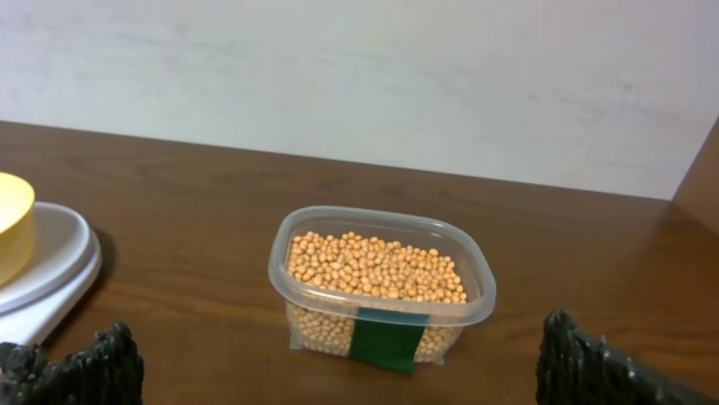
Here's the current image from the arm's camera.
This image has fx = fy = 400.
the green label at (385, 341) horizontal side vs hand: Right
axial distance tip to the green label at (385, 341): 14 cm
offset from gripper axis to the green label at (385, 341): Right: 4 cm, down: 12 cm
